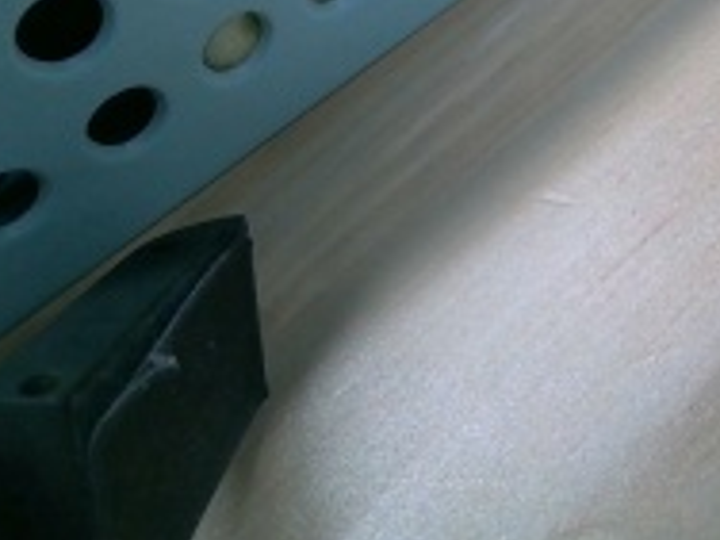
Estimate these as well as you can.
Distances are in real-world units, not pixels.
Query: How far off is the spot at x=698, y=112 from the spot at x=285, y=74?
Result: approximately 0.058 m
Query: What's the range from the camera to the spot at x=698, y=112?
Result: approximately 0.113 m
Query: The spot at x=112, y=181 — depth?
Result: approximately 0.101 m
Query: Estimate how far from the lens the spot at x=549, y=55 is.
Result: approximately 0.120 m
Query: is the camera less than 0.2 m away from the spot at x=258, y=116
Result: yep
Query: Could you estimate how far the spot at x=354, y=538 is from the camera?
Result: approximately 0.097 m
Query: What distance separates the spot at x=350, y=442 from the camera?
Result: approximately 0.101 m
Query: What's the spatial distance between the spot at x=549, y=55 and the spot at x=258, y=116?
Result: approximately 0.044 m
